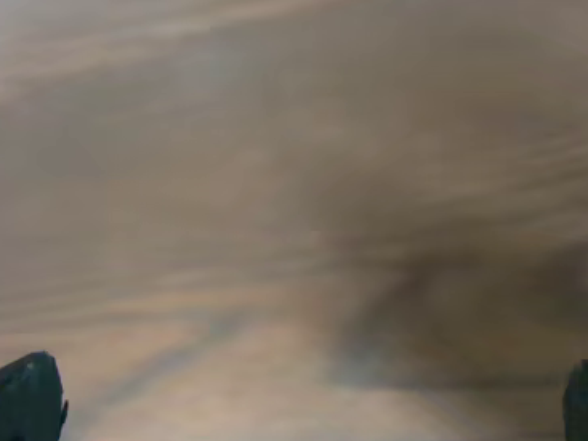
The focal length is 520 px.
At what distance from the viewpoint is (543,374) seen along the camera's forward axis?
0.205 meters

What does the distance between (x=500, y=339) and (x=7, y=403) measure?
18.7 cm

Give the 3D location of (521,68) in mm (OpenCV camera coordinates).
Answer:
(117, -78, 262)

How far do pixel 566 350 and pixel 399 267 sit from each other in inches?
2.96

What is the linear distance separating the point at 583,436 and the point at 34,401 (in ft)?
0.310

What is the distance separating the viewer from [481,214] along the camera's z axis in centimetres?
23.7

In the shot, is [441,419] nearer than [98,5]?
Yes

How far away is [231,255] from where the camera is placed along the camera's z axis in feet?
0.848

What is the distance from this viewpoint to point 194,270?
260 millimetres

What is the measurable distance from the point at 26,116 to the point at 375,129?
0.727 ft

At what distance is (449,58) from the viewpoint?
0.900ft

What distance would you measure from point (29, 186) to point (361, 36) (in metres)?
0.212

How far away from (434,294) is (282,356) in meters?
0.073

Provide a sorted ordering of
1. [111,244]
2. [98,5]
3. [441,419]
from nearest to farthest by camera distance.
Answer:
1. [441,419]
2. [111,244]
3. [98,5]

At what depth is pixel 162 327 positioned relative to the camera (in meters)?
0.252

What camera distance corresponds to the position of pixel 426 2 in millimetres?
293

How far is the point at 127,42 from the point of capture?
1.102ft

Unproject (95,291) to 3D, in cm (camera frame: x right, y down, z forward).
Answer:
(-10.1, 3.6, 26.8)

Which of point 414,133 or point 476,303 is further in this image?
point 414,133

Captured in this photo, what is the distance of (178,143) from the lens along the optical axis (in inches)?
11.57

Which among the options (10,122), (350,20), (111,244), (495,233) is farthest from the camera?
(10,122)

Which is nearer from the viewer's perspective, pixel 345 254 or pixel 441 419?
pixel 441 419

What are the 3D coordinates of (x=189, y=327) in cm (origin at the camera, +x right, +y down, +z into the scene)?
(-4.9, 5.1, 24.9)
